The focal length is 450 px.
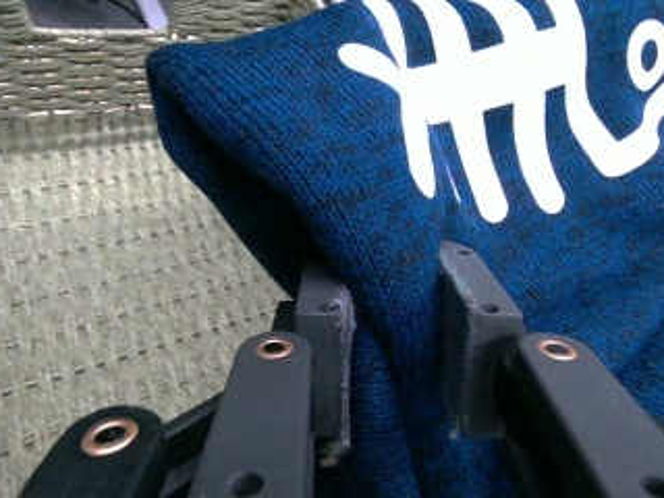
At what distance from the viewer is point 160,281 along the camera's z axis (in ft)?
0.93

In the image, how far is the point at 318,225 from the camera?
0.270 ft

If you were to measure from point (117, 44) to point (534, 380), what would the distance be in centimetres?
33.8

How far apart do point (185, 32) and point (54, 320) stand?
0.683 feet

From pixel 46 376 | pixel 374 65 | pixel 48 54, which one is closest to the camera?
pixel 374 65

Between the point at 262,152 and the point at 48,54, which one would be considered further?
the point at 48,54

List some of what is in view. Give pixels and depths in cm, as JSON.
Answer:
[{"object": "blue knit", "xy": [555, 237], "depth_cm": 12.8}]

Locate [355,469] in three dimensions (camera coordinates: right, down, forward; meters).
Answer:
(0.005, 0.041, 0.083)

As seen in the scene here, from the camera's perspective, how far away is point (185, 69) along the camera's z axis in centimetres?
7.8

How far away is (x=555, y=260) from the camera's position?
125 millimetres

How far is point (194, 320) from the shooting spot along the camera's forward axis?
276 mm

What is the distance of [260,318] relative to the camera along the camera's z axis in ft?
0.94

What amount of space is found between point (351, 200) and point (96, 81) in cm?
31.3

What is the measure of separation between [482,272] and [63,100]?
1.114 feet

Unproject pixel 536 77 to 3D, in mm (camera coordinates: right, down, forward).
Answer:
(56, -47, 121)

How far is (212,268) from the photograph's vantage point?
0.30 m

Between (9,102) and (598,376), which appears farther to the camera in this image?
(9,102)

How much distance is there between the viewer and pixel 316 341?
76 millimetres
